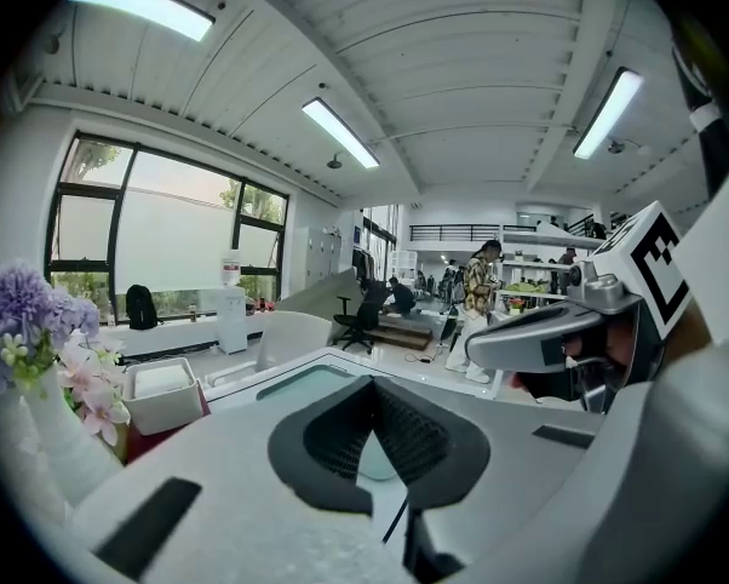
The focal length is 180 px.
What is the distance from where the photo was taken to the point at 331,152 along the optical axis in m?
2.31

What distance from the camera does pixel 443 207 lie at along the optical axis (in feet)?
21.32

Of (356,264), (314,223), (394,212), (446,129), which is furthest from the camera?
(394,212)

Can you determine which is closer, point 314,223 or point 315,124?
point 315,124

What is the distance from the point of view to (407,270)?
5957 mm

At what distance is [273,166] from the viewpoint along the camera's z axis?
2460mm

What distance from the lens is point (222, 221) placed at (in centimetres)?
229.6

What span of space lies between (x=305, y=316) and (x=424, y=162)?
288.7cm

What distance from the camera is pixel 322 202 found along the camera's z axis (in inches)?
146.02

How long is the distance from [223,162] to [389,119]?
2365 mm

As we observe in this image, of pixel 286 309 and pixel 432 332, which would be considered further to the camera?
pixel 432 332

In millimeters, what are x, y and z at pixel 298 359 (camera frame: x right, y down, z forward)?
(-230, 235, 604)

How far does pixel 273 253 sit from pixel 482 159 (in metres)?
3.85

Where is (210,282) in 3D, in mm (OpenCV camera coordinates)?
(-2295, -118, 2274)

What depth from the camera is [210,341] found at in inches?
80.96

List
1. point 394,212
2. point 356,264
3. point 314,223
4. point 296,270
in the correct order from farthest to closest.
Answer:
point 394,212 → point 356,264 → point 314,223 → point 296,270

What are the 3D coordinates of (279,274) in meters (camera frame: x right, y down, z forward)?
(-1.643, -0.331, 3.347)

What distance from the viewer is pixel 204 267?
2.17m

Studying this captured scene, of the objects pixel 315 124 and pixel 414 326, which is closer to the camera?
pixel 315 124

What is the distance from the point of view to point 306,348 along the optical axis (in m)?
0.88

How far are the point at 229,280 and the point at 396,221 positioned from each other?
550.7 cm

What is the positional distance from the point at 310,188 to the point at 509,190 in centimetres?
369.3

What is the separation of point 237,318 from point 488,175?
436.6cm
